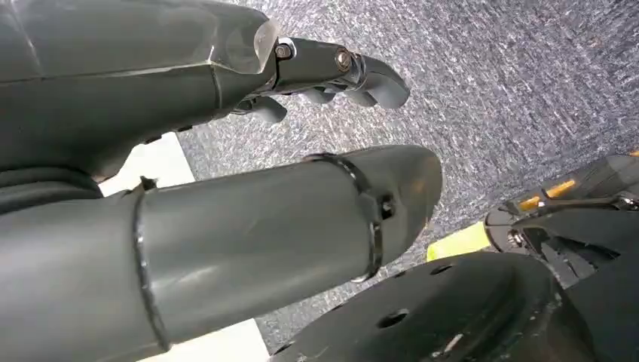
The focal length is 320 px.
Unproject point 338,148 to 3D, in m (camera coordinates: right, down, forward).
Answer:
(0.031, -0.077, 0.717)

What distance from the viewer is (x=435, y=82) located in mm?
561

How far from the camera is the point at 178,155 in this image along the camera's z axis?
1134 mm

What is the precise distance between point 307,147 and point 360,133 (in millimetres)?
154

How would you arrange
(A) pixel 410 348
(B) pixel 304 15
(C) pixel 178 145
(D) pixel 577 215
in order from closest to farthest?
1. (A) pixel 410 348
2. (D) pixel 577 215
3. (B) pixel 304 15
4. (C) pixel 178 145

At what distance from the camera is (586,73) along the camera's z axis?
42.9 cm

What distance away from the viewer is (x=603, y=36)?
41.3cm

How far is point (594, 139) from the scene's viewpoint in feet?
1.43

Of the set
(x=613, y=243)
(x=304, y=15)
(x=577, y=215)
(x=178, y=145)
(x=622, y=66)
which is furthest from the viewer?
(x=178, y=145)

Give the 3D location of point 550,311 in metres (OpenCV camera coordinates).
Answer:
(0.049, 0.028, 0.070)

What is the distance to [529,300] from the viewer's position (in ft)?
0.24

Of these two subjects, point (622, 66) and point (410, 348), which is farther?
point (622, 66)

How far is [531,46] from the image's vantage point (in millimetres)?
463

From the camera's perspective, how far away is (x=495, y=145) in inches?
20.30

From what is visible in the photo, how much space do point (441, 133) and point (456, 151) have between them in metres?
0.04

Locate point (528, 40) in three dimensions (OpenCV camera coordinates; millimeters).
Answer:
(296, -207, 464)

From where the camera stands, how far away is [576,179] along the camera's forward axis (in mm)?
451

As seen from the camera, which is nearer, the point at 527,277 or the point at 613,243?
the point at 527,277

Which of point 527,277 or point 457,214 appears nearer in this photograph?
point 527,277

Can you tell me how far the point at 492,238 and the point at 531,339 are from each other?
52.2 centimetres

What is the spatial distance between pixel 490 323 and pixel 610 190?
494 mm

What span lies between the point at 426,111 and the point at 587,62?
0.23 m

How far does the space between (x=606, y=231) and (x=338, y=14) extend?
606mm
